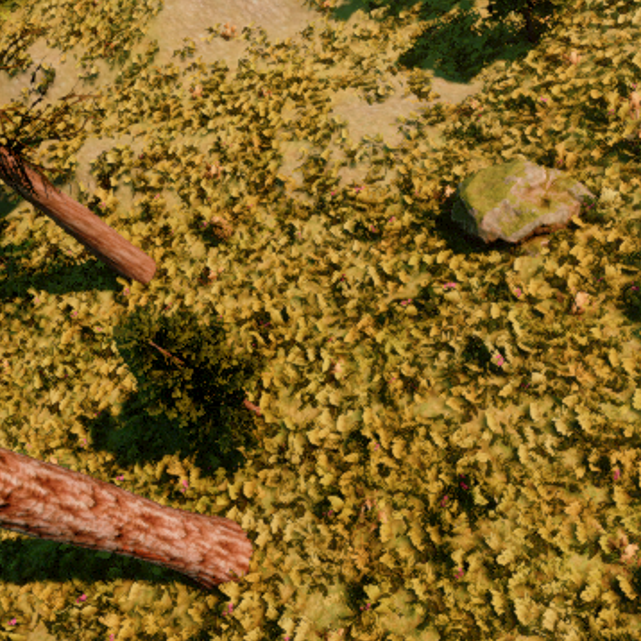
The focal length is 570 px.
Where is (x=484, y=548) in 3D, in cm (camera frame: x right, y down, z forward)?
(203, 293, 804)

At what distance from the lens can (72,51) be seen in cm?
1562

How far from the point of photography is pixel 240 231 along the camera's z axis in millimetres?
12453

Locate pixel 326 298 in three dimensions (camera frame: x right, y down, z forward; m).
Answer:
(0.04, -0.46, 11.27)

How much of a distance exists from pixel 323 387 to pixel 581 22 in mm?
11179

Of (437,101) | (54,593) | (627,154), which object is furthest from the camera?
(437,101)

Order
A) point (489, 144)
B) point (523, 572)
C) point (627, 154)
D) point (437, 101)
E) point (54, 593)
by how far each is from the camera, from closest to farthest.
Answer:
point (523, 572) → point (54, 593) → point (627, 154) → point (489, 144) → point (437, 101)

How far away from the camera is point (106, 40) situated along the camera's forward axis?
15476mm

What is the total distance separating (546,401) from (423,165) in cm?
585

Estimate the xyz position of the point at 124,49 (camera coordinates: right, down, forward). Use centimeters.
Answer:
(-556, -769, 1517)

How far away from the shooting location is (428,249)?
11318mm

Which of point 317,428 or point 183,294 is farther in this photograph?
point 183,294

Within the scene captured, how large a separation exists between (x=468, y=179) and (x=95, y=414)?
8.32m

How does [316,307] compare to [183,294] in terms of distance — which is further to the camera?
[183,294]

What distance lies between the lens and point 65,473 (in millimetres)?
5926

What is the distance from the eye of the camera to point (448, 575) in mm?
8033

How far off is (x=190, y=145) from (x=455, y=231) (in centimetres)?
672

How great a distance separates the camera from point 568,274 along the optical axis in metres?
10.2

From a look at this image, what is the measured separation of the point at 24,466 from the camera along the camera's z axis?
5314 mm

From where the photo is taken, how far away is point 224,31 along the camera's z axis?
1565 cm

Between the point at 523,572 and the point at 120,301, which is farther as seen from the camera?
the point at 120,301

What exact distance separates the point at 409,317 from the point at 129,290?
588cm

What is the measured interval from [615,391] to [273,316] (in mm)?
5440
